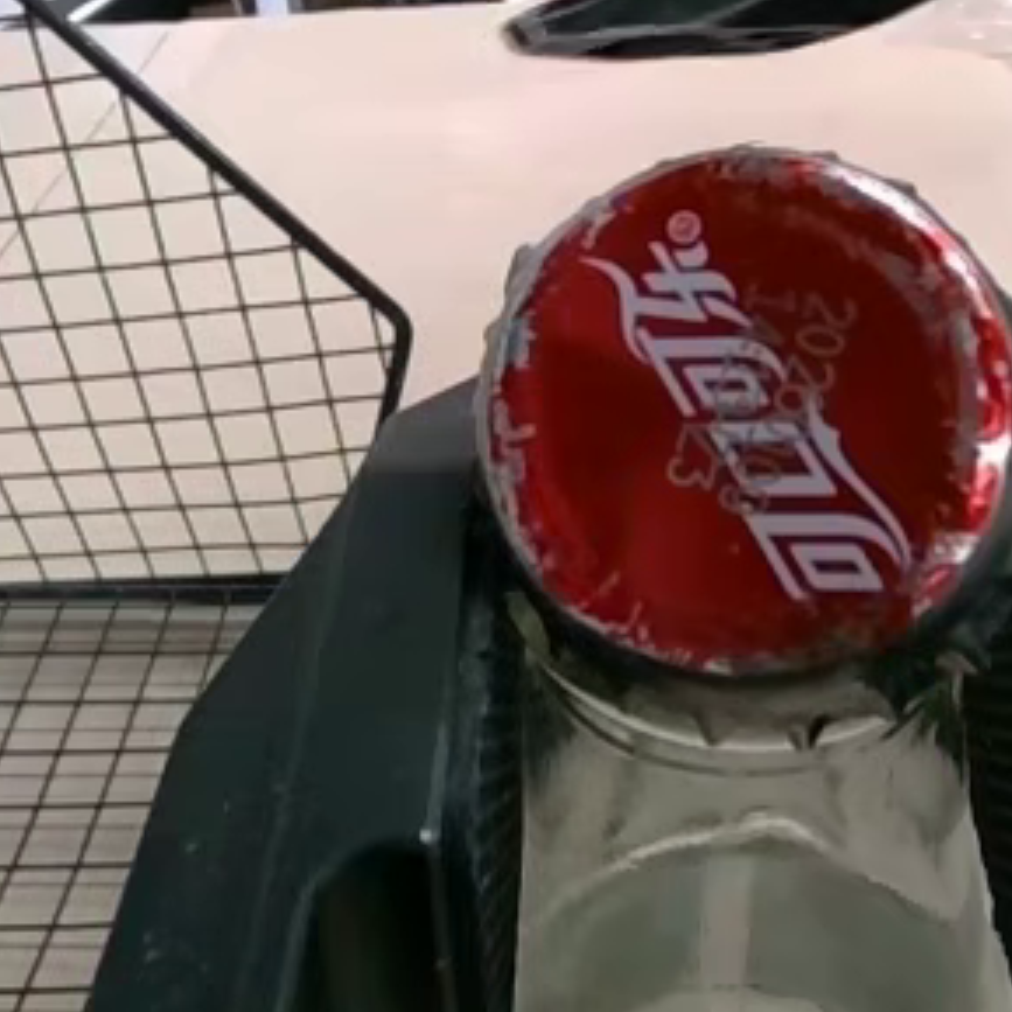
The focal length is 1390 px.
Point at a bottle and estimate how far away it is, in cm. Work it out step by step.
Pixel: (758, 418)
Opposite edges: (530, 655), (975, 648)
Size in the image = √((975 − 530)² + (655 − 648)²) = 445 px
Actual size ≈ 2.2 cm
Depth = focal length × actual size ÷ size in the image = 1390 × 2.2 ÷ 445 = 6.9 cm
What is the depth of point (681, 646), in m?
0.063
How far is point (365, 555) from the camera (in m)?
0.071
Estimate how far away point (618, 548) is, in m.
0.065
